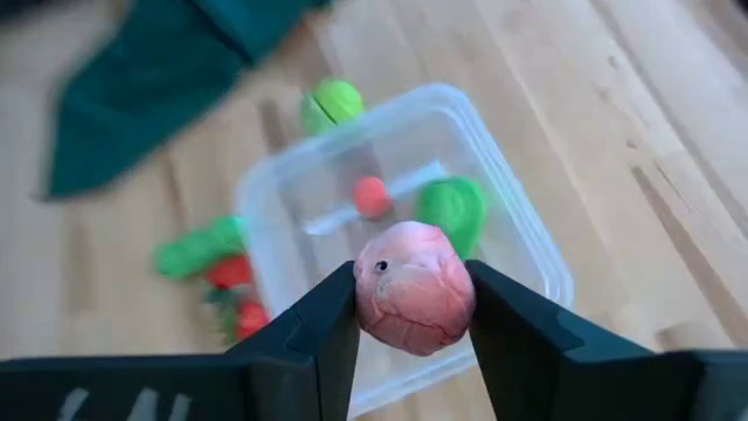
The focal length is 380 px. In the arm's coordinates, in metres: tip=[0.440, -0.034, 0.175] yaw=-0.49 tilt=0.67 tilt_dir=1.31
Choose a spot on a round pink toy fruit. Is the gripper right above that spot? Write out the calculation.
Round pink toy fruit: at (414, 301)
Going straight down, the gripper lands at: (417, 275)
Error right in the picture ≈ 0.000 m
Error up in the picture ≈ -0.008 m
Picture right, in the arm's axes = (cos(yaw), sin(yaw)) = (cos(-0.49), sin(-0.49)) = (0.882, -0.471)
Picture up, in the arm's axes = (-sin(yaw), cos(yaw)) = (0.471, 0.882)
Move = error right × picture right + error up × picture up = 0.000 × (0.882, -0.471) + (-0.008) × (0.471, 0.882) = (-0.004, -0.007) m
New position = tip + move = (0.440, -0.034) + (-0.004, -0.007) = (0.436, -0.041) m
Length of the move = √((-0.004)² + (-0.007)²) = 0.008 m
Lined up (within 0.02 m)? 0.008 < 0.02, so yes
